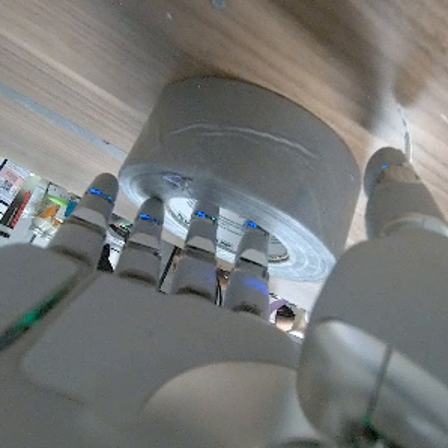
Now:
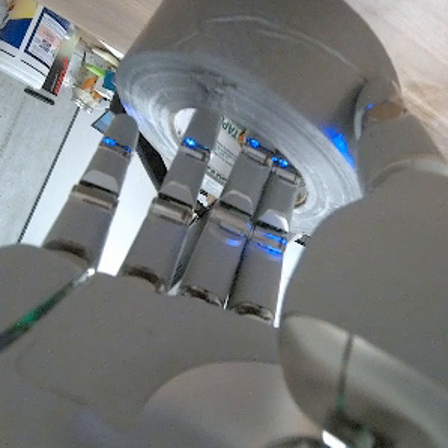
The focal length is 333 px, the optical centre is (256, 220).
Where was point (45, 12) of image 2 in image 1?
[9, 160]
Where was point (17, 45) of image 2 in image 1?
out of view
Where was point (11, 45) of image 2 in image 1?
out of view
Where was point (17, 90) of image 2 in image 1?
out of view
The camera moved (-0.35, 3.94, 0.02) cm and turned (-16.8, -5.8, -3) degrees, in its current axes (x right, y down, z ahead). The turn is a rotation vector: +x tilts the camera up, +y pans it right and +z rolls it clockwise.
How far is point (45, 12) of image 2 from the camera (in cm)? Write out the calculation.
Same point in image 1: (9, 160)
Lens distortion: small, but non-square pixels can throw off triangulation
Depth by eye ~ 70.4 cm
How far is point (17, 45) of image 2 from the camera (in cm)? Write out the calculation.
Same point in image 1: out of view, so can't triangulate
Depth by eye ~ 68.7 cm
